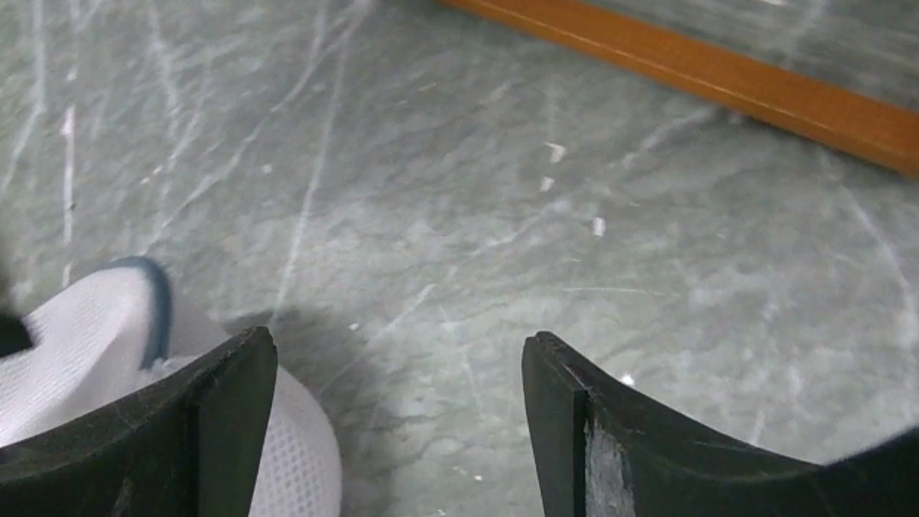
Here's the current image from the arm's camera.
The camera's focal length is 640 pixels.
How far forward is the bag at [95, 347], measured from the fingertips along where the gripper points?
Roughly 57 mm.

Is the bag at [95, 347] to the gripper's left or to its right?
Left!

